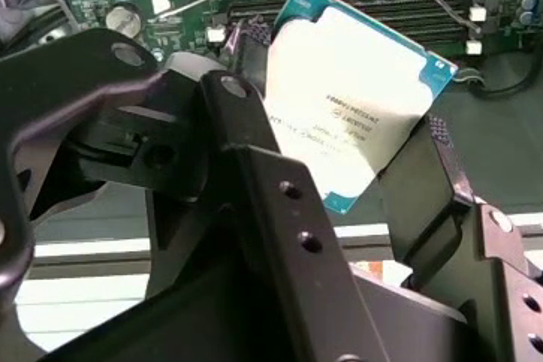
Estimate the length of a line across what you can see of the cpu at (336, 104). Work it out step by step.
True size ~ 4.0 cm
Endpoints: (267, 66), (404, 143)
Size in the image = sqrt((404 - 267)**2 + (143 - 66)**2) = 157 px
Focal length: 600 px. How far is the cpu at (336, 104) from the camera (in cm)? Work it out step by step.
Distance = focal length * true size / size in the image = 600 * 4.0 / 157 = 15.3 cm
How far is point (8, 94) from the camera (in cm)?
8.5
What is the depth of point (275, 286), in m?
0.073
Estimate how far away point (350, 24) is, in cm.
14.2
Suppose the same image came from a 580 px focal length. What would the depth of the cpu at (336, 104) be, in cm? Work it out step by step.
Distance = focal length * true size / size in the image = 580 * 4.0 / 157 = 14.8 cm
